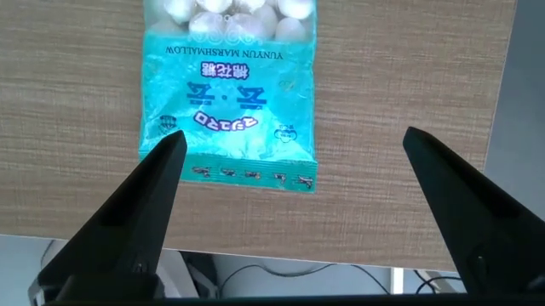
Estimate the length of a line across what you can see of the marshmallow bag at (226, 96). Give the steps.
True size: about 12.4 cm
Opposite edges: (142, 96), (313, 96)
Size in the image = 313 - 142 = 171 px
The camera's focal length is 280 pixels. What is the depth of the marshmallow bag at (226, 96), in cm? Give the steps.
Depth = focal length * true size / size in the image = 280 * 12.4 / 171 = 20.3 cm
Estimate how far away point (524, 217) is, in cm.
7.2
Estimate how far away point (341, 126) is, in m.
0.230
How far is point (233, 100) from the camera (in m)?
0.198
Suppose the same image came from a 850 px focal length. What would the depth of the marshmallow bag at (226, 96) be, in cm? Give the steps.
Depth = focal length * true size / size in the image = 850 * 12.4 / 171 = 61.6 cm
